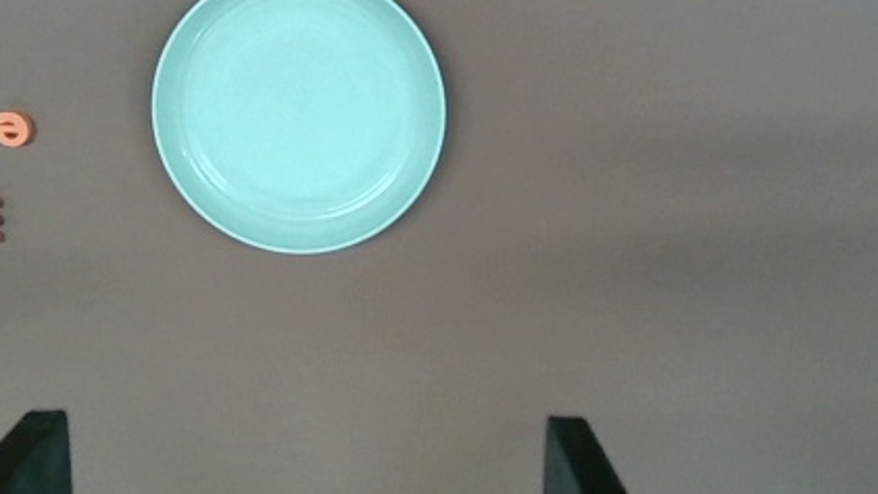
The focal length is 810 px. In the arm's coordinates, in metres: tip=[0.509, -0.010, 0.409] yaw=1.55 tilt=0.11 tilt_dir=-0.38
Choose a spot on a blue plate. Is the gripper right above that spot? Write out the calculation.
Blue plate: pixel (301, 101)
Spot straight below the gripper: (368, 102)
Offset right in the image ≈ -0.046 m
Offset up in the image ≈ 0.001 m
Image right, in the arm's axes = (cos(yaw), sin(yaw)) = (cos(1.55), sin(1.55)) = (0.021, 1.000)
Image up, in the arm's axes = (-sin(yaw), cos(yaw)) = (-1.000, 0.021)
Move = offset right · image right + offset up · image up = -0.046 · (0.021, 1.000) + 0.001 · (-1.000, 0.021) = (-0.002, -0.046) m
Goal = tip + move = (0.509, -0.010) + (-0.002, -0.046) = (0.507, -0.056) m
Length of the move = √((-0.002)² + (-0.046)²) = 0.046 m
Lined up (within 0.02 m)? 0.046 ≥ 0.02, so no
